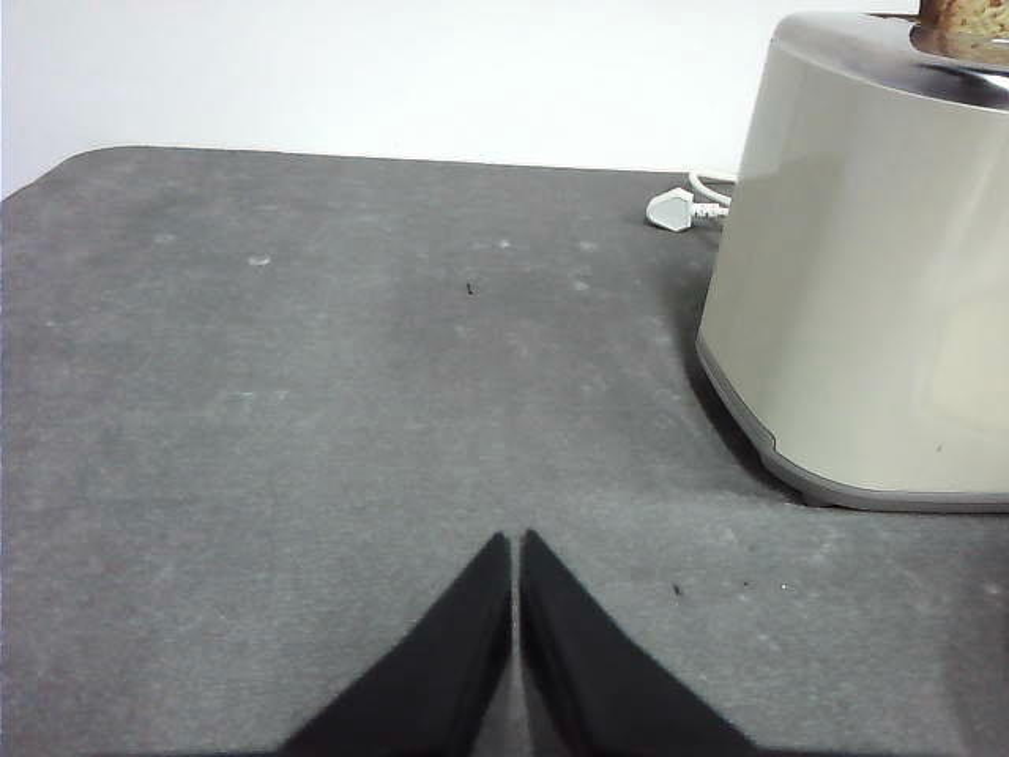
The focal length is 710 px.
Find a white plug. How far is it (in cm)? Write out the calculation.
Pixel: (673, 212)
Opposite edges: (679, 187), (691, 225)
Span in the image = √((691 - 679)² + (225 - 187)²) = 40 px
Real span ≈ 3.2 cm
Depth = focal length · real span / span in the image = 710 · 3.2 / 40 = 56.8 cm
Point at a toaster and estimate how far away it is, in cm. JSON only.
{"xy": [853, 338], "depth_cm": 27.0}
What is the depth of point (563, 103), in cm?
69.3
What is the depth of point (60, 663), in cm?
23.0
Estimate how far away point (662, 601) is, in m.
0.270
